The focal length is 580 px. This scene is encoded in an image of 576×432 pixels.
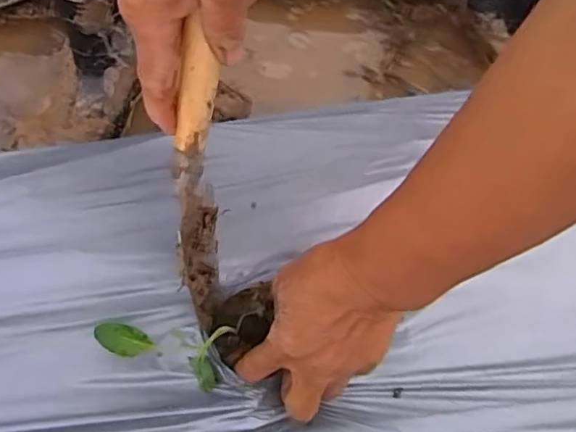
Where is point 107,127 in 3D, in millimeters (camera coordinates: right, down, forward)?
(-200, -96, 621)

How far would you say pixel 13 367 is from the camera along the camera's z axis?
37.8cm

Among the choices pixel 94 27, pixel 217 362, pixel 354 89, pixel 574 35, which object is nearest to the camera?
pixel 574 35

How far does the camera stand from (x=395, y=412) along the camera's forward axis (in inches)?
16.26

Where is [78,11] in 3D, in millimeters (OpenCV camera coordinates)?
(-206, -197, 557)

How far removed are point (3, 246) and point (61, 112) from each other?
0.920 feet

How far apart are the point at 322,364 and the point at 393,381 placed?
0.291 feet

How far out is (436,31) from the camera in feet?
2.53

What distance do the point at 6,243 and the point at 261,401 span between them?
8.65 inches

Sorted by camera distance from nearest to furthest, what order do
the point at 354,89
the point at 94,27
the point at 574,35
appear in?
1. the point at 574,35
2. the point at 94,27
3. the point at 354,89

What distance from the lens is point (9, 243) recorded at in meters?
0.41

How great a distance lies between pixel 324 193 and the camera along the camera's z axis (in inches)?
18.60

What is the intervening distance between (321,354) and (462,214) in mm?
142

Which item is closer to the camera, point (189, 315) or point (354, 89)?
point (189, 315)

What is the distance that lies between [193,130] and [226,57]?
0.154ft

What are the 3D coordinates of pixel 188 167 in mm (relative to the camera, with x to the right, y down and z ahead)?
(-61, -29, 345)

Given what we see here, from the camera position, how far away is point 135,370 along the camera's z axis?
39.4 centimetres

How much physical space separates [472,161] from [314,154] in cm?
25.3

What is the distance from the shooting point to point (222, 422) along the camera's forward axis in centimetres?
39.1

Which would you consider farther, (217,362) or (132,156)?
(132,156)

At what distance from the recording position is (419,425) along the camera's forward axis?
16.09 inches

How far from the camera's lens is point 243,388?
39.9 centimetres

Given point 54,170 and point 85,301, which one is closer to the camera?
point 85,301
